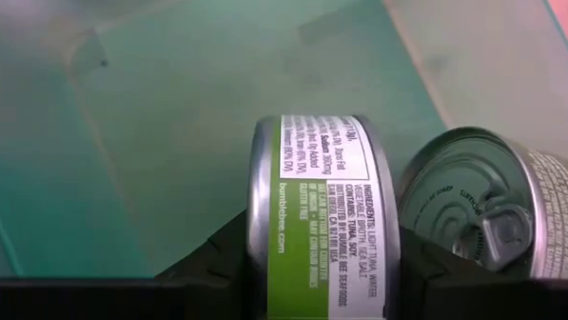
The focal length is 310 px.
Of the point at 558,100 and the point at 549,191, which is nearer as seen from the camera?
the point at 549,191

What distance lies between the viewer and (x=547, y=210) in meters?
0.076

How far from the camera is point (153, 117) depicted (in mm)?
153

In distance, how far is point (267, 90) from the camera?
0.519ft

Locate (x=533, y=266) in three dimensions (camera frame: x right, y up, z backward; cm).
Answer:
(5.9, -2.5, -7.3)

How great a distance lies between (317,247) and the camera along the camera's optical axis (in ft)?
0.212

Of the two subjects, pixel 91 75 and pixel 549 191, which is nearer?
pixel 549 191

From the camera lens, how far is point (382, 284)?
0.209ft

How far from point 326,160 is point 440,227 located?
0.054 meters

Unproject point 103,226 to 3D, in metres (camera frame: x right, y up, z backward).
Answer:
(-0.089, -0.032, -0.148)

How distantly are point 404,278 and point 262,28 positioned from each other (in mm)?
137

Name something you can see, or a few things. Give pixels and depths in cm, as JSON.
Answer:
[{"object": "green label", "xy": [319, 224], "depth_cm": 6.6}]

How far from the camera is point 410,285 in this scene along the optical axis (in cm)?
6.5

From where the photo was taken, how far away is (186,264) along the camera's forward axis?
0.205ft

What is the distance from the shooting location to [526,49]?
0.171 meters

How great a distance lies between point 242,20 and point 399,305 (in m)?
0.146

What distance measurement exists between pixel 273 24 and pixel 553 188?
0.442ft

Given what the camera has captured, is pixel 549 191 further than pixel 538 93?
No
